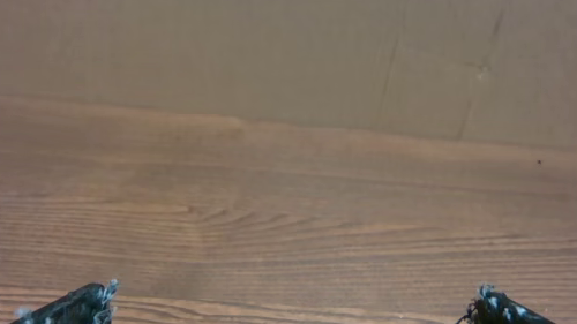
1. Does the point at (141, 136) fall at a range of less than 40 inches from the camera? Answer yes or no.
yes
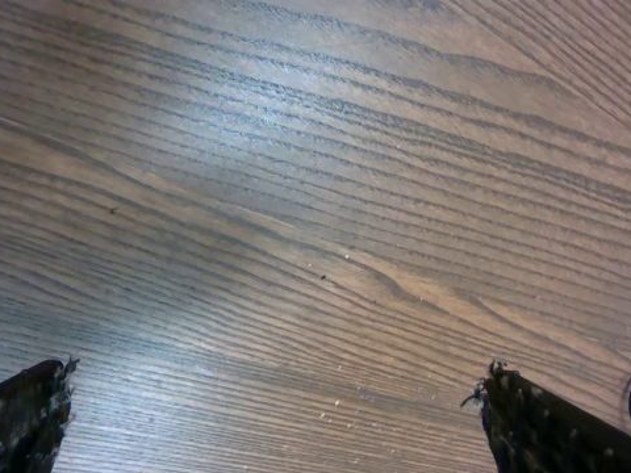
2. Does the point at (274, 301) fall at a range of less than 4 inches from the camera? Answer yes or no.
no
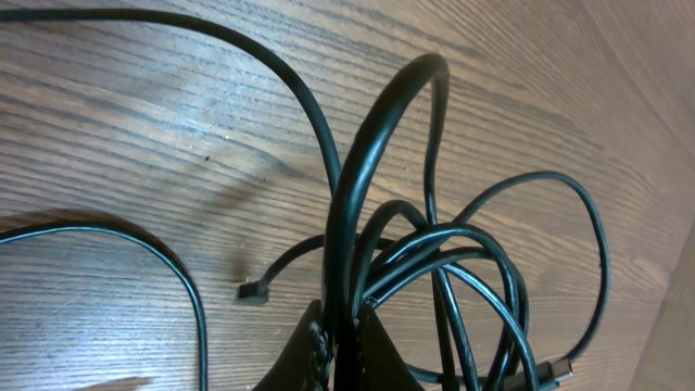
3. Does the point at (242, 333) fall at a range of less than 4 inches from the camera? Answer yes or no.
no
